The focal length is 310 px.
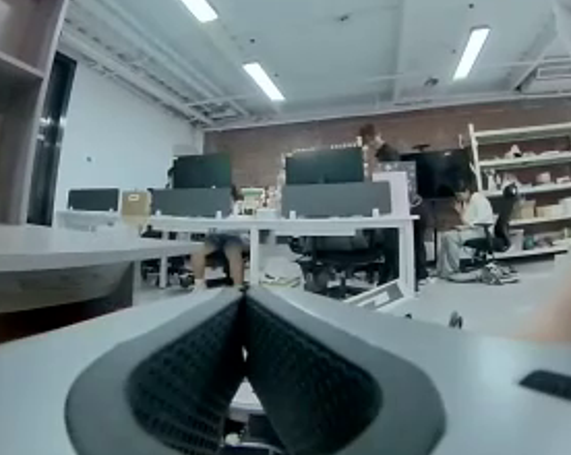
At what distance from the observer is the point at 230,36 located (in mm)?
3131

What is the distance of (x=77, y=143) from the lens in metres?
3.262

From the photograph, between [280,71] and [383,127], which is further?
[383,127]

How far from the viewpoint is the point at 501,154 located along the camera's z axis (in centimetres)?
449.0

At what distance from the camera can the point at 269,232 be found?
2.645m

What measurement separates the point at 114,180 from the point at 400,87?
4.627m

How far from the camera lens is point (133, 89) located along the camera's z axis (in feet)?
13.127

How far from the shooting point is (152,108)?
4393mm

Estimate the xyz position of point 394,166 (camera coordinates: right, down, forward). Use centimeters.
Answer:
(84.6, -44.5, 234.8)

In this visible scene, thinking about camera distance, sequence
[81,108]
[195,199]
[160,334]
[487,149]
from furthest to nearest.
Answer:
1. [487,149]
2. [81,108]
3. [195,199]
4. [160,334]

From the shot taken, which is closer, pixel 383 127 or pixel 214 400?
pixel 214 400

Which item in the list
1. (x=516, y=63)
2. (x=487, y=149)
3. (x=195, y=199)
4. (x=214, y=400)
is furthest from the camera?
(x=487, y=149)

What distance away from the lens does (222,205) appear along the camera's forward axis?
2619 millimetres

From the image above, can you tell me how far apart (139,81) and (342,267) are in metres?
3.618

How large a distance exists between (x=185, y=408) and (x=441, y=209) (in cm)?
481.6

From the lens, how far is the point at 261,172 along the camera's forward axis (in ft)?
16.554

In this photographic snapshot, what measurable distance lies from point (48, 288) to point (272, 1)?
10.792 feet

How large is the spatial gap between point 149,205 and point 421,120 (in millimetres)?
4428

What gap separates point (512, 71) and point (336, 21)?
128.56 inches

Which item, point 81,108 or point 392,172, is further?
point 81,108

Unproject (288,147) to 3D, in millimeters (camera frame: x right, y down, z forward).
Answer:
(66, -1304, 5031)

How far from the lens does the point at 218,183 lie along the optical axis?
2.701 meters

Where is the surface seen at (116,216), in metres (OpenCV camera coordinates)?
(-1.653, -0.056, 2.831)
